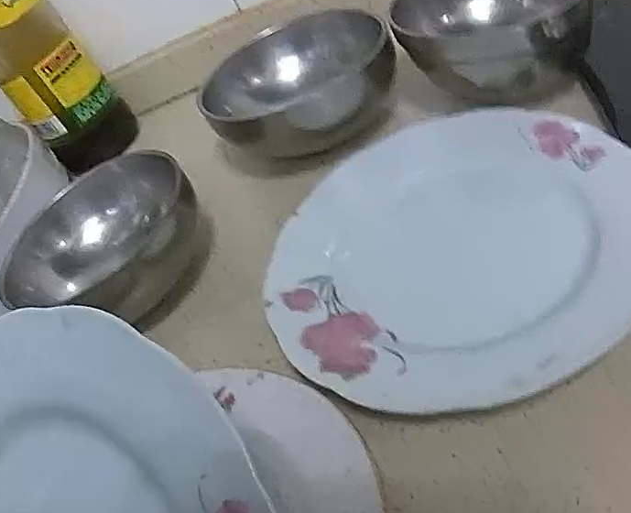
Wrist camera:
If you measured from the camera, would the matching flat plate at (x=468, y=263) or the smaller floral plate at (x=326, y=478) be closer? Answer in a sentence.
Answer: In the comparison between the matching flat plate at (x=468, y=263) and the smaller floral plate at (x=326, y=478), the closer to the camera is the smaller floral plate.
Camera distance of point (x=505, y=273)? Answer in a sentence.
Answer: In camera coordinates, point (x=505, y=273) has a depth of 11.0 inches.
Estimate depth: point (x=555, y=496). Answer in a sentence.
Answer: The estimated depth of point (x=555, y=496) from the camera is 8.2 inches.
From where this photo was taken, how far away is point (x=25, y=51)? Answer in a sentence.
Answer: Point (x=25, y=51) sits 17.5 inches from the camera.
Please report the distance between the lens and point (x=201, y=402). Answer in a sentence.
Answer: Relative to the camera, point (x=201, y=402) sits at a depth of 5.9 inches.
What distance is point (x=81, y=111) from the camera at? Answer in a sentence.
Answer: In camera coordinates, point (x=81, y=111) has a depth of 19.1 inches.
Compute the depth of point (x=280, y=466) in camera coordinates. Answer in a sentence.
Answer: Point (x=280, y=466) has a depth from the camera of 9.6 inches.
